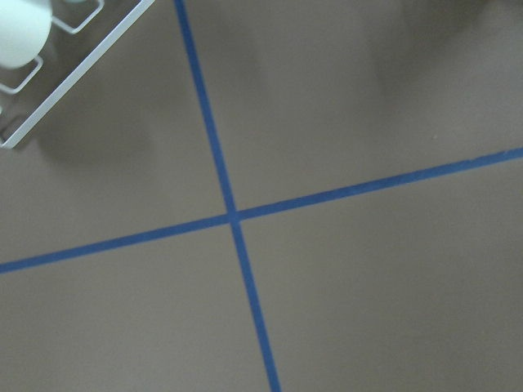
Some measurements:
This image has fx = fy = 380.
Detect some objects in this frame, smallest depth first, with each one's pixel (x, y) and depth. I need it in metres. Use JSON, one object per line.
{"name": "white mug", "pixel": [24, 24], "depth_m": 0.273}
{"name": "white dish rack", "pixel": [37, 69], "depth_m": 0.371}

